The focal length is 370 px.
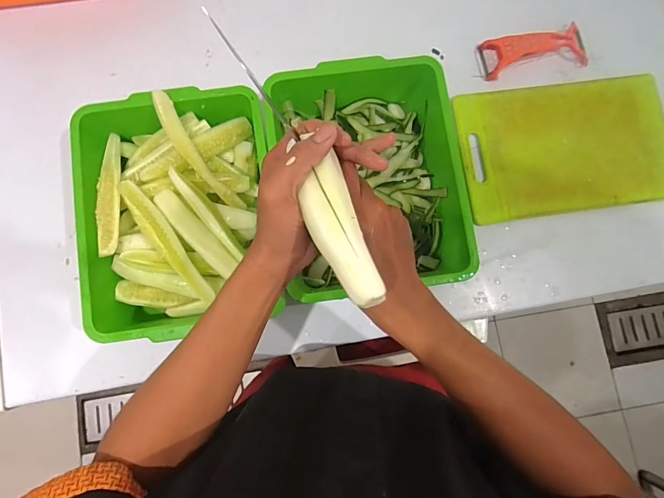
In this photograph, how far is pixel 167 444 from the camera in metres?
0.313

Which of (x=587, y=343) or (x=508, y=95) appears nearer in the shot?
(x=508, y=95)

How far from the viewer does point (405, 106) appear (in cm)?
57.3

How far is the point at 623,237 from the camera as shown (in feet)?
1.901

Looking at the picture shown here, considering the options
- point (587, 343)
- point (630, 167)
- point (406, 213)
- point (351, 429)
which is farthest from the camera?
point (587, 343)

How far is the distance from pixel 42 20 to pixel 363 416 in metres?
0.736

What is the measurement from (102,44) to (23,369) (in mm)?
504

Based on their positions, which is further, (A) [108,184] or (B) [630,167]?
(B) [630,167]

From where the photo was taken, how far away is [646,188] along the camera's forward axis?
57.3 centimetres

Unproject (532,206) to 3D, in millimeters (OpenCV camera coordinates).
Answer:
(305, -65, 571)

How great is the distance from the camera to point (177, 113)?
49.0cm

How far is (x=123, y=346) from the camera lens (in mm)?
553

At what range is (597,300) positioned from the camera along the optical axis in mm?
1552

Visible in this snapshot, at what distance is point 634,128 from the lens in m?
0.604

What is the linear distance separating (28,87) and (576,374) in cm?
177.5

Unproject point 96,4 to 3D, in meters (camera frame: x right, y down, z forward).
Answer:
(-0.370, -0.384, 0.589)

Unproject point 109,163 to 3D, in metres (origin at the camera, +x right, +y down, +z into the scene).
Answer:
(-0.293, -0.113, 0.494)

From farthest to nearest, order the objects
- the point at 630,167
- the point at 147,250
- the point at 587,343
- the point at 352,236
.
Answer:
the point at 587,343, the point at 630,167, the point at 147,250, the point at 352,236

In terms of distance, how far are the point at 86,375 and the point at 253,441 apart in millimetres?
362

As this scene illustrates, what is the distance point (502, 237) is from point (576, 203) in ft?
0.422

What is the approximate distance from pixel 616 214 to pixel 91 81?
0.846m

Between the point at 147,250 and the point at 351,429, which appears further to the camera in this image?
the point at 147,250

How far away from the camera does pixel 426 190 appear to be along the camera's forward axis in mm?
538
